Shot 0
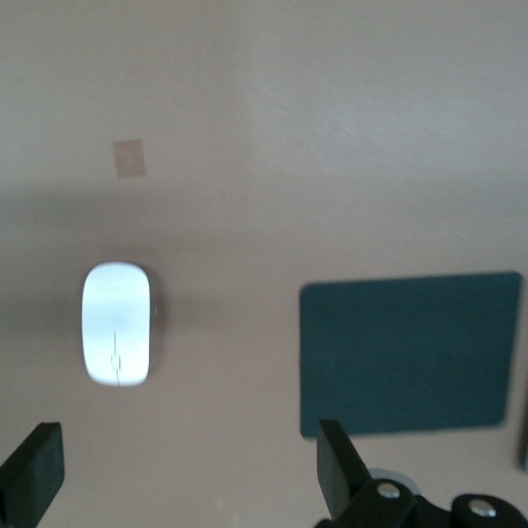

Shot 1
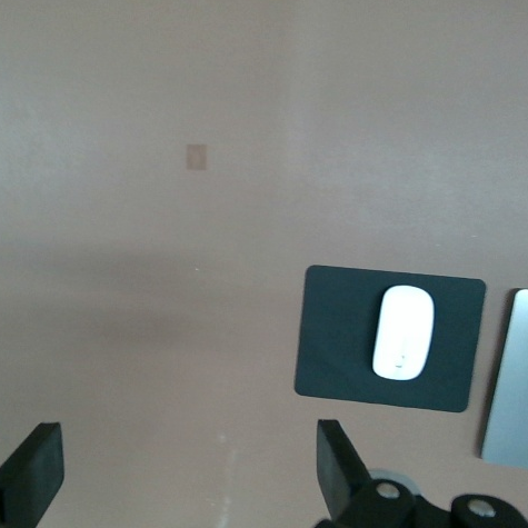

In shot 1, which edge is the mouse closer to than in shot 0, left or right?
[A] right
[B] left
[A]

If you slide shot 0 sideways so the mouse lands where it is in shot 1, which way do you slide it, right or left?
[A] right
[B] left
[A]

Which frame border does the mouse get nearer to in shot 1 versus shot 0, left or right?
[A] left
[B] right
[B]

